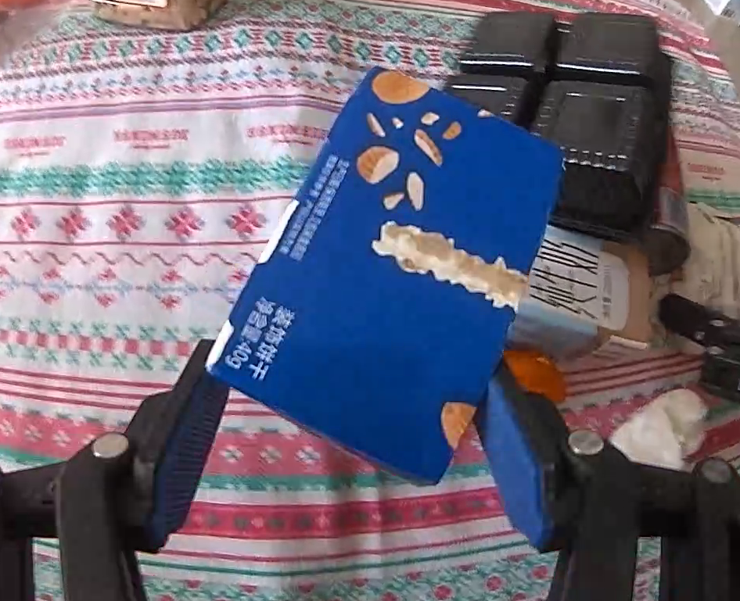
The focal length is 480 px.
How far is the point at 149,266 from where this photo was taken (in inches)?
7.38

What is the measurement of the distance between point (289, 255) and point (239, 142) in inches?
5.42

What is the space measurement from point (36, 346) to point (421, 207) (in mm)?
171

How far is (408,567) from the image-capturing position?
17.0 cm

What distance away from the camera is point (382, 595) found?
0.540 ft

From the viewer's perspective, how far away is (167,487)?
73 millimetres

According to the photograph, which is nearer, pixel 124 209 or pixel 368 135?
pixel 368 135

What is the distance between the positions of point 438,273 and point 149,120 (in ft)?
0.601

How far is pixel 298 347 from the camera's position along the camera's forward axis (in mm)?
97

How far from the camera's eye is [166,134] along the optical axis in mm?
208

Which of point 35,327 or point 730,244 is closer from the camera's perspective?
point 35,327

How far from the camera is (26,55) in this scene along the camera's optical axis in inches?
8.33

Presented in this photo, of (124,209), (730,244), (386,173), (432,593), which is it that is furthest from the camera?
(730,244)

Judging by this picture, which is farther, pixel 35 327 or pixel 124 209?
pixel 124 209

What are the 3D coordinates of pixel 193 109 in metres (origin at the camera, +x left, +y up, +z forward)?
(0.088, 0.094, 0.215)

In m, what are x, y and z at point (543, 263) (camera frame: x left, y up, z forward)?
(-0.068, 0.013, 0.180)

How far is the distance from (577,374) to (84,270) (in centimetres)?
22.4

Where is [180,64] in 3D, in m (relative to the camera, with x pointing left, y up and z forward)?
(0.102, 0.125, 0.222)

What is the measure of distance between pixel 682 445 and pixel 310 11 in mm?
300

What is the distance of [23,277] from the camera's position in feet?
0.578

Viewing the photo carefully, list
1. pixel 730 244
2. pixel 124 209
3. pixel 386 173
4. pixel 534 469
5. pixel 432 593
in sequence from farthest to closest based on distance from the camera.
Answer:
pixel 730 244 → pixel 124 209 → pixel 432 593 → pixel 386 173 → pixel 534 469

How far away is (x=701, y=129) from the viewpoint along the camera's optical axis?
27.8 centimetres

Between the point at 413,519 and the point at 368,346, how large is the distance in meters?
0.111
